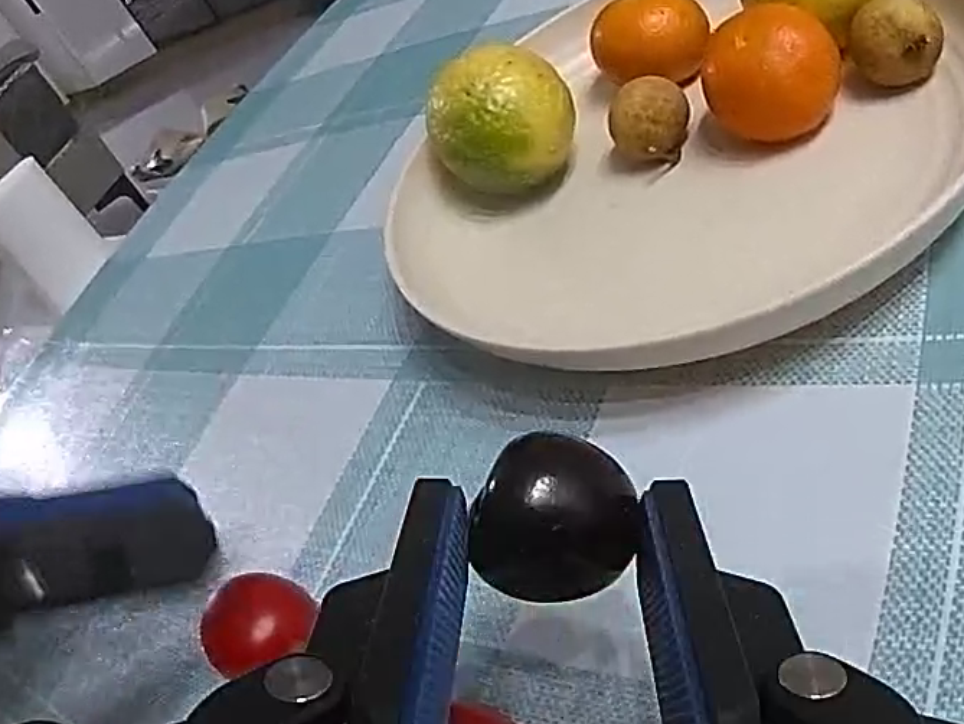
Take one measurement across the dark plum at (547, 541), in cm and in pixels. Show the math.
Real size ≈ 2.7 cm
Endpoints: (517, 601), (597, 446)
Apparent size = √((597 − 517)² + (601 − 446)²) = 174 px
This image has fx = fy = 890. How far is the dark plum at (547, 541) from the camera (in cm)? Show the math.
Distance from the camera = focal length × real size ÷ apparent size = 890 × 2.7 ÷ 174 = 13.8 cm
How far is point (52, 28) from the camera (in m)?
3.494
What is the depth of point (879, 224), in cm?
24.0
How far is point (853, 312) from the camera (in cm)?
22.8
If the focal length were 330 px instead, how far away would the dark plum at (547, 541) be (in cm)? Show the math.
Distance from the camera = focal length × real size ÷ apparent size = 330 × 2.7 ÷ 174 = 5.1 cm
